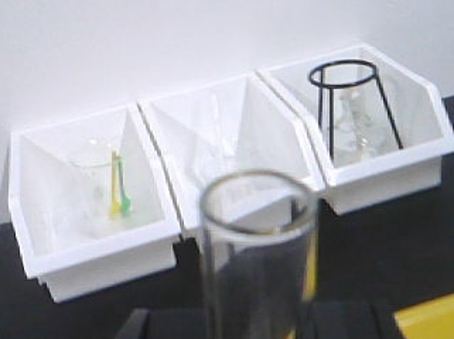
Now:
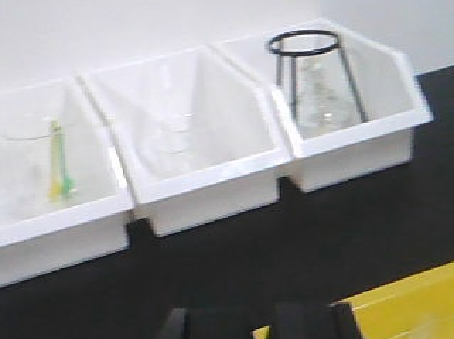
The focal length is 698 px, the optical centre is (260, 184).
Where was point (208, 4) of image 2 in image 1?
[255, 36]
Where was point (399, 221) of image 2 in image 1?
[424, 246]
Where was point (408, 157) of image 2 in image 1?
[437, 182]
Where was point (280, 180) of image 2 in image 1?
[317, 202]
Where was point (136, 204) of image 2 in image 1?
[183, 228]
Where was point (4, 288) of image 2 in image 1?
[69, 302]
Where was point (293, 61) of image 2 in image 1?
[331, 93]
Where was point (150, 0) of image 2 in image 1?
[201, 34]
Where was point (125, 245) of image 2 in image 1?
[173, 263]
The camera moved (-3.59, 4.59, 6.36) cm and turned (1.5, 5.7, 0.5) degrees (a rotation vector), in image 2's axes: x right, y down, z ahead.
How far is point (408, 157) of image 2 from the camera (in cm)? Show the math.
In image 1: (437, 182)
Lens distortion: small
Corrected for the turn = (437, 182) rotated by (-1.5, -5.7, -0.5) degrees = (365, 199)
Parallax in x = 365 - 408 = -43 px
Pixels from centre = 365 - 260 = 105 px
Depth = (focal length * move right - pixels from centre * move ahead) / parallax = (698 * (-3.59) - 105 * 6.36) / (-43) = (-2505.82 - 667.8) / (-43) = -3173.62 / (-43) = 73.8 cm
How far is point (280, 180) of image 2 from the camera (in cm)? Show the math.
In image 1: (317, 202)
Lens distortion: small
Corrected for the turn = (317, 202) rotated by (-1.5, -5.7, -0.5) degrees = (248, 220)
Parallax in y = 220 - 180 = 40 px
Pixels from centre = 220 - 184 = 36 px
Depth = (focal length * move down - pixels from centre * move ahead) / parallax = (698 * 4.59 - 36 * 6.36) / 40 = (3203.82 - 228.96) / 40 = 2974.86 / 40 = 74.4 cm
